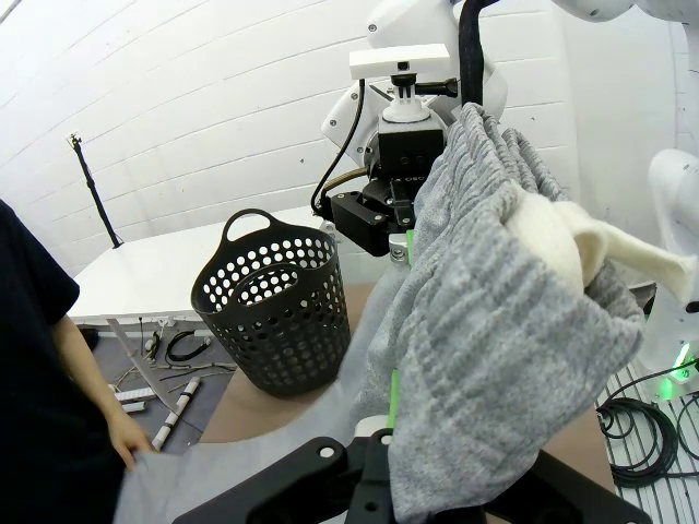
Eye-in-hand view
[request] At what distance from the camera does the spot at (250,308) appear? In cm, please. Reply in plain English.
[reply] Around 47.1 centimeters.
[request] is the camera less than 300 centimeters away from the spot at (164,427)
(Y/N)
[reply] Y
[request] Please tell me the depth of the grey fabric at (492,361) as seen from the camera. In cm, please. Reply in plain English.
[reply] Looks like 6.6 centimeters.
[request] Depth estimate for the spot at (310,305), please. In cm, please. Reply in plain English.
[reply] That's 52.2 centimeters.
[request] Range to the spot at (245,83)? In cm, please. Reply in plain English.
[reply] It's about 160.2 centimeters away.
[request] From the camera, how far is the spot at (317,346)? In cm, please. Reply in plain English.
[reply] The camera is 56.4 centimeters from the spot at (317,346).
[request] Can you tell if the spot at (213,261) is closer to the camera than the spot at (487,362)? (Y/N)
[reply] N
